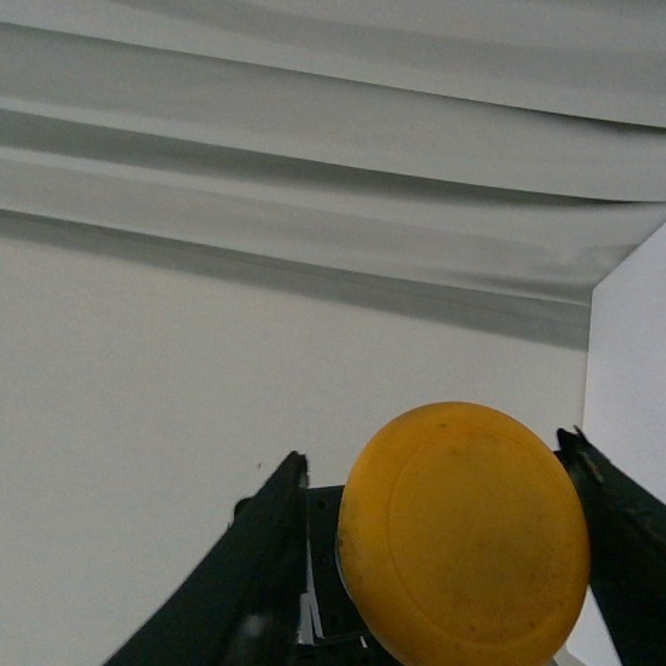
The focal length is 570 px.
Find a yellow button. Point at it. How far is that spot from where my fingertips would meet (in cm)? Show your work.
Where the fingertips would meet: pixel (409, 458), depth ≈ 10.0 cm
Yellow button: pixel (464, 541), depth ≈ 7.9 cm
Forward = object depth - fingertip depth = 7.9 - 10.0 = -2.1 cm
Right of the fingertips ≈ 0.6 cm
Down from the fingertips ≈ 0.7 cm
Total distance = sqrt(forward^2 + right^2 + down^2) = sqrt((-2.1)^2 + 0.6^2 + 0.7^2) = 2.3 cm
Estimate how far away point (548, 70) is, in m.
0.416
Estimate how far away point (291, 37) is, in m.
0.407
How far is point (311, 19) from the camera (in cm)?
39.1
